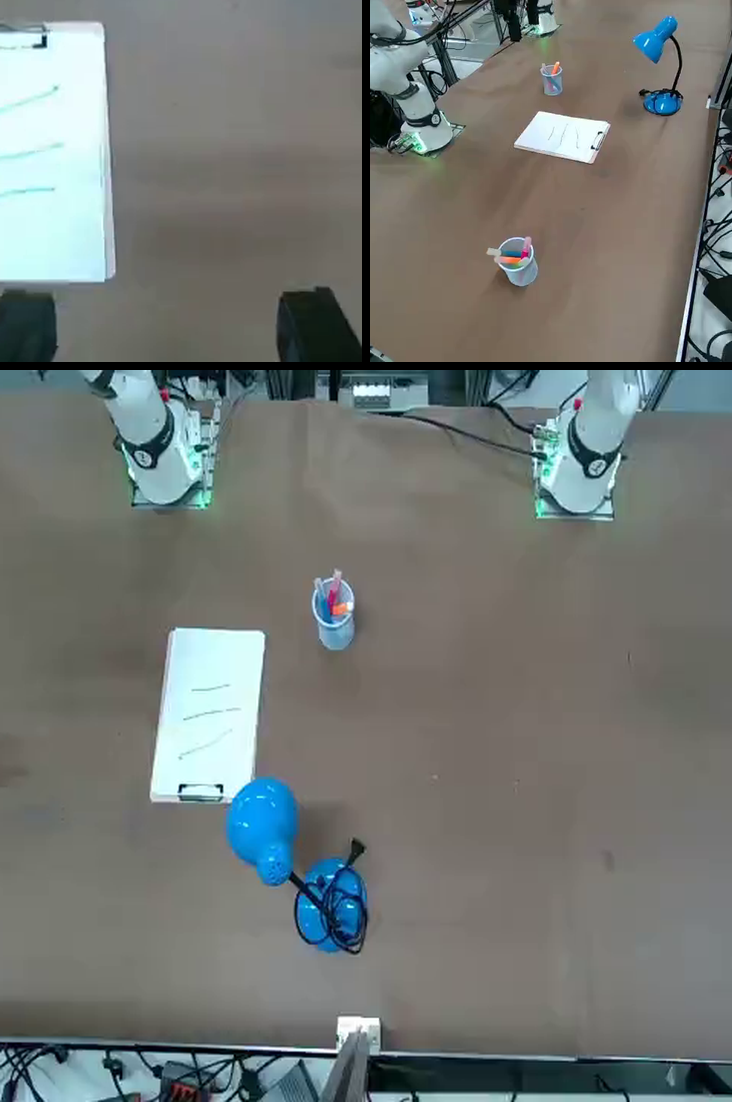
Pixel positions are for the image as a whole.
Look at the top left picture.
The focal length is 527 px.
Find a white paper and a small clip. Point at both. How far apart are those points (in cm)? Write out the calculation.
White paper: pixel (16, 210), depth ≈ 63.0 cm
Small clip: pixel (6, 37), depth ≈ 59.6 cm
Gap in the image plane ≈ 20.3 cm
Depth gap = 63.0 − 59.6 = 3.4 cm
Distance = √(gap in the image plane² + depth gap²) = √(20.3² + 3.4²) = 20.6 cm
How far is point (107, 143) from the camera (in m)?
0.622
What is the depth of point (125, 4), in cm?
59.9
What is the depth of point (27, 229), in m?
0.634
